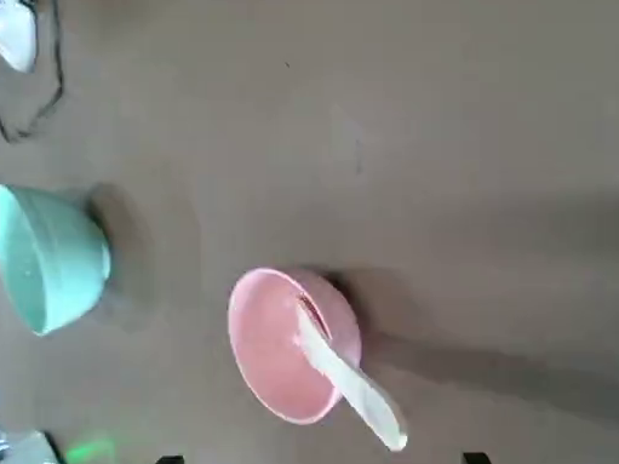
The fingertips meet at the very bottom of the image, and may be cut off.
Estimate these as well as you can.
Could you estimate how far the pink bowl @ (275, 368) is from the fingertips of the gripper? -> ~0.24 m
how far till the fingertips are even with the spoon @ (370, 400) -> ~0.08 m
How should I move, left or right, to get my gripper in line with the spoon @ (370, 400)? -> right
